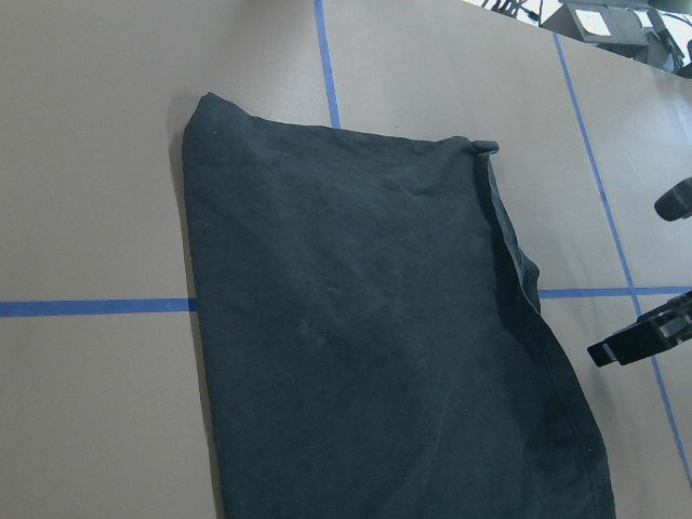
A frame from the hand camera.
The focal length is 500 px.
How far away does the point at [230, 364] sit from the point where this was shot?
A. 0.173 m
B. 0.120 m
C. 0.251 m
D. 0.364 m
D
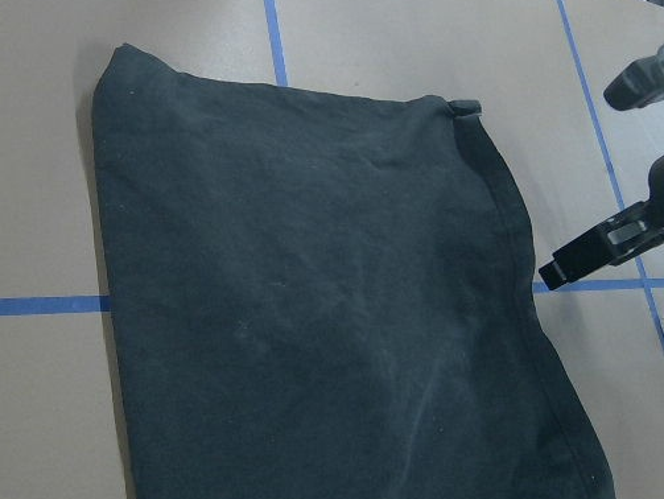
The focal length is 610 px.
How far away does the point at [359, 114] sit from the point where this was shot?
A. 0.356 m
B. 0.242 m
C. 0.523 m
C
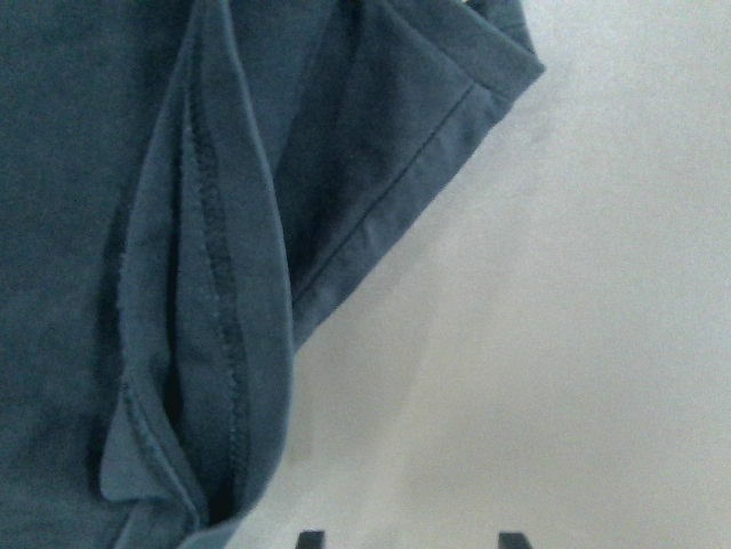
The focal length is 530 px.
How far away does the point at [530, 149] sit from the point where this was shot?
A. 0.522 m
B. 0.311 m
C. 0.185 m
C
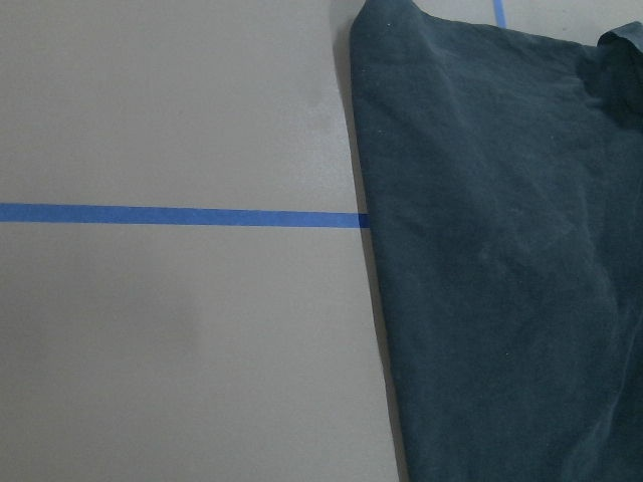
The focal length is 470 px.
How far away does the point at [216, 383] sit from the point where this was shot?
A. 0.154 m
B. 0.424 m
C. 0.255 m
C
